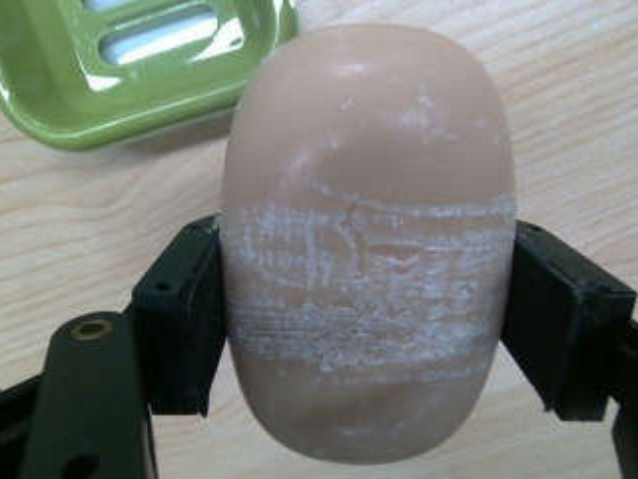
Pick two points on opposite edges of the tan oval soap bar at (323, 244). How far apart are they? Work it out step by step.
Real size ≈ 4.8 cm
Opposite edges: (222, 244), (511, 244)
Size in pixels = 511 - 222 = 289 px
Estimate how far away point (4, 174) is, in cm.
17.1
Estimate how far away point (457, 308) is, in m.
0.069
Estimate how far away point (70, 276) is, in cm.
18.2
